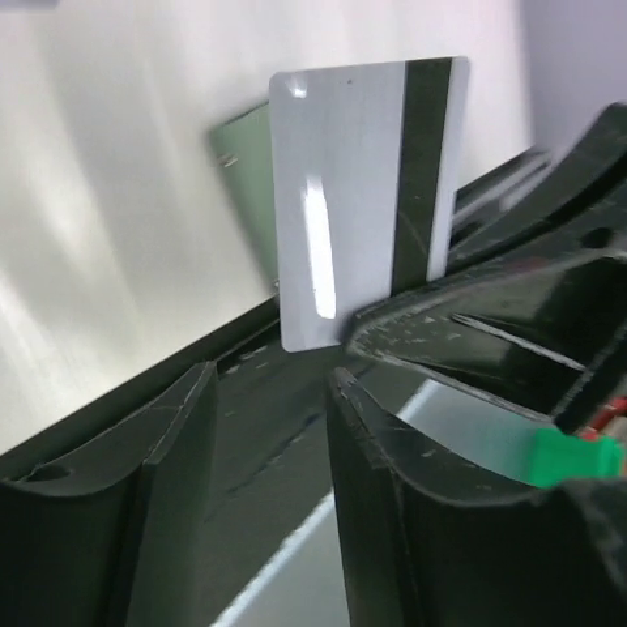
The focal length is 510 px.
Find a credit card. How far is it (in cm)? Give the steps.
Position in the image: (357, 196)
Edges: (367, 65), (380, 298)
Apparent size = sqrt((380 - 367)^2 + (298 - 65)^2) = 233 px
True size: about 7.0 cm
Distance from the camera = focal length * true size / apparent size = 510 * 7.0 / 233 = 15.3 cm
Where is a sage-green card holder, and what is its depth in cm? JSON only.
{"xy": [248, 176], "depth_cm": 26.7}
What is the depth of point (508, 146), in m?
0.579
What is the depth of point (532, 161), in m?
0.636
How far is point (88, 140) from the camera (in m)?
0.211
